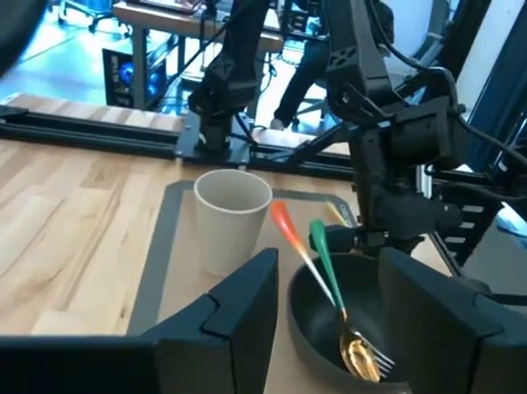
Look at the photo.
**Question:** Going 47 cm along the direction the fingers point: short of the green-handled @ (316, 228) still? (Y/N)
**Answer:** N

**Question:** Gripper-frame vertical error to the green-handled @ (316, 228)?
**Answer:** down 11.0 cm

